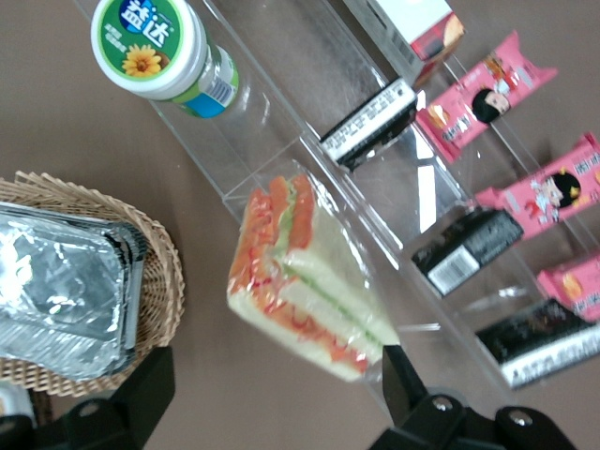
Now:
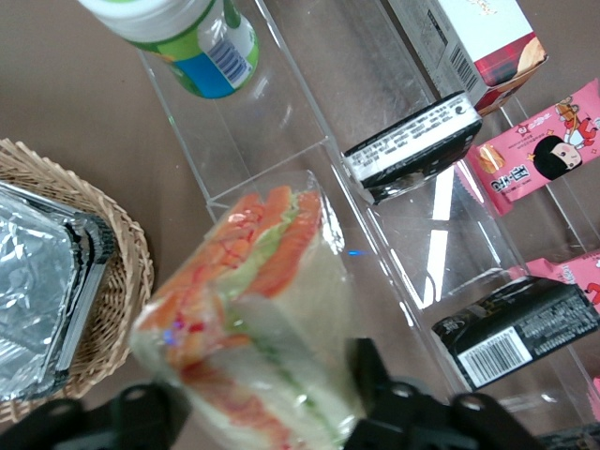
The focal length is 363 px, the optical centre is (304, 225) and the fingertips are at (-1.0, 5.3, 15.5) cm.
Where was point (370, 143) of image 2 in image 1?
[338, 129]
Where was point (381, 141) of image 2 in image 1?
[345, 126]
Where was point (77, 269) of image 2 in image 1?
[123, 268]
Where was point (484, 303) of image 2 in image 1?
[444, 232]
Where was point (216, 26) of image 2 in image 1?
[207, 70]
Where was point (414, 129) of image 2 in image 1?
[369, 113]
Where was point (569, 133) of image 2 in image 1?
[497, 84]
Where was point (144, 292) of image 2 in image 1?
[178, 276]
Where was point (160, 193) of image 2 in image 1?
[169, 192]
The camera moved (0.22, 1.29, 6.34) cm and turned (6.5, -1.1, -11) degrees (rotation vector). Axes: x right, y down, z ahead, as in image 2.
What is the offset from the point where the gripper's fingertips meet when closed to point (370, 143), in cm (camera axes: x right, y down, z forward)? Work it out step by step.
Match in image 1: (338, 129)
Lens distortion: small
With the camera's turn undone = (338, 129) rotated by (-6.5, 1.1, 11) degrees = (358, 180)
Parallax in y = 180 - 143 = 37 px
Pixels from centre = 180 - 225 = -45 px
Depth = (focal length * move down - pixels from centre * move ahead) / parallax = (363 * 1.29 - (-45) * 6.34) / 37 = (468.27 - (-285.3)) / 37 = 753.57 / 37 = 20.4 cm
Right of the camera = (x - centre x) * depth / focal length = (370 - 304) * 20.4 / 363 = 3.7 cm
Down from the camera = (y - centre y) * depth / focal length = (143 - 225) * 20.4 / 363 = -4.6 cm
Offset = (right, down, depth) - fingertips = (3.7, -4.6, 20.4) - (-1.0, 5.3, 15.5) = (4.7, -9.9, 4.9) cm
Between the fingers? no
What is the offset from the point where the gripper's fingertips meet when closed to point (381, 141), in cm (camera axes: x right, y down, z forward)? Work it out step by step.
Match in image 1: (345, 126)
Lens distortion: small
With the camera's turn undone = (345, 126) rotated by (-6.5, 1.1, 11) degrees = (365, 179)
Parallax in y = 179 - 141 = 38 px
Pixels from centre = 179 - 225 = -46 px
Depth = (focal length * move down - pixels from centre * move ahead) / parallax = (363 * 1.29 - (-46) * 6.34) / 38 = (468.27 - (-291.64)) / 38 = 759.91 / 38 = 20.0 cm
Right of the camera = (x - centre x) * depth / focal length = (381 - 304) * 20.0 / 363 = 4.2 cm
Down from the camera = (y - centre y) * depth / focal length = (141 - 225) * 20.0 / 363 = -4.6 cm
Offset = (right, down, depth) - fingertips = (4.2, -4.6, 20.0) - (-1.0, 5.3, 15.5) = (5.2, -9.9, 4.5) cm
Between the fingers? no
